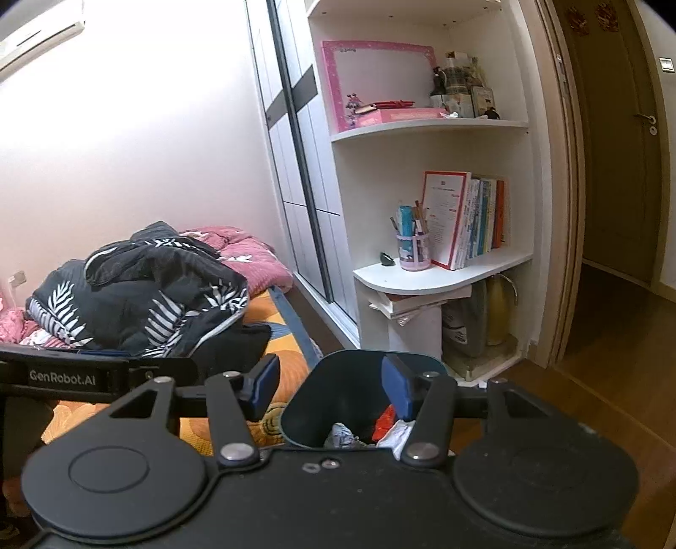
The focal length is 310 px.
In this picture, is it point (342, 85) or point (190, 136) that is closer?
point (342, 85)

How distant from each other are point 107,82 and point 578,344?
2860mm

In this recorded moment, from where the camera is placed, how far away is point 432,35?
777mm

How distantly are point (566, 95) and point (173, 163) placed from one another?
1.93 meters

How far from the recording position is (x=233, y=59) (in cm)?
151.4

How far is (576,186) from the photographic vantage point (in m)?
0.69

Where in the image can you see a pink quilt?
(249, 254)

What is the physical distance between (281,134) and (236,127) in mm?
478

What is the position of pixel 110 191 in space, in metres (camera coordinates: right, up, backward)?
(-1.349, 0.584, -1.514)

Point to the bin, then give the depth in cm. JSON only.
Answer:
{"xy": [351, 376], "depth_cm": 56.0}

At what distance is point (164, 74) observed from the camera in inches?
55.00

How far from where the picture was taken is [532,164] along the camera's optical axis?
29.85 inches

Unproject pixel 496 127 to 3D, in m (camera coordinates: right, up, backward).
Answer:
(0.503, 0.489, -0.778)

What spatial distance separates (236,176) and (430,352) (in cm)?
149.4

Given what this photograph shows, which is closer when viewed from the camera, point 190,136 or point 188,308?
point 188,308

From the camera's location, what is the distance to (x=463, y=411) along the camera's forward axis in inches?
3.31

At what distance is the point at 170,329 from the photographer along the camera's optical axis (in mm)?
707

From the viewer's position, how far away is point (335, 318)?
1.40 meters

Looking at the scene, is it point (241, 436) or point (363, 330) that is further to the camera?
point (363, 330)
